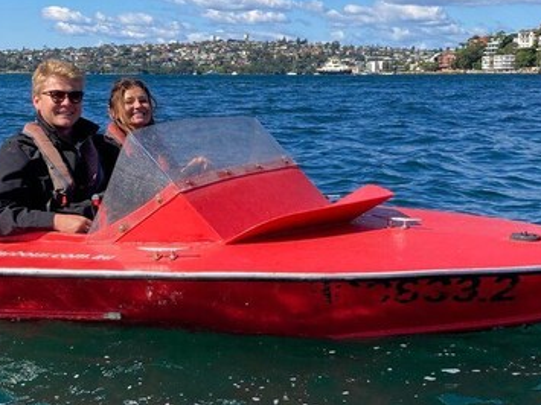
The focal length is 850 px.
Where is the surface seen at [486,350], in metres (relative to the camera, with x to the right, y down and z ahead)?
(1.47, 1.01, 5.81)

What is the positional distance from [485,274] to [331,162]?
1191 cm

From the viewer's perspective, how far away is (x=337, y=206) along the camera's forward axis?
621cm

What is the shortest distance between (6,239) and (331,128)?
20696 mm

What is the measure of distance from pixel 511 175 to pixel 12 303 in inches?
411

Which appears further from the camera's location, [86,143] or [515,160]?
[515,160]

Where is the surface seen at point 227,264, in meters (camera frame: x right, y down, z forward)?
(-0.29, 0.42, 5.76)

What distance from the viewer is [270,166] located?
6870 millimetres

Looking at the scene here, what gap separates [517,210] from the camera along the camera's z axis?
1125 cm

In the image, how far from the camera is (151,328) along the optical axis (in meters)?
6.29

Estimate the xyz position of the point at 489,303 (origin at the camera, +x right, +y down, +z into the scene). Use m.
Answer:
(1.47, 0.68, 5.69)

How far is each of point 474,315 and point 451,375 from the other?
0.53 metres

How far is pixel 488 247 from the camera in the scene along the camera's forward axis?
5.79 m

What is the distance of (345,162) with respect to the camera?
17163 millimetres

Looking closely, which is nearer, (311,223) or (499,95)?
(311,223)

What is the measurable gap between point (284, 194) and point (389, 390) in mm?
2002

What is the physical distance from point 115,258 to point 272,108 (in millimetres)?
32799

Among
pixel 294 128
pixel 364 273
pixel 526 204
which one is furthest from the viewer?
pixel 294 128

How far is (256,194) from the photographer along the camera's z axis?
6.55m

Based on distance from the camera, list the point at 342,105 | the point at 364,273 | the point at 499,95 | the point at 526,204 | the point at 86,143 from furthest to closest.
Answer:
the point at 499,95 → the point at 342,105 → the point at 526,204 → the point at 86,143 → the point at 364,273

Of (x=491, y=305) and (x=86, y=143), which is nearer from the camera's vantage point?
(x=491, y=305)

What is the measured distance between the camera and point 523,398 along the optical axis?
5.15 m

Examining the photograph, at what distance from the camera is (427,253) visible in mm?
5725
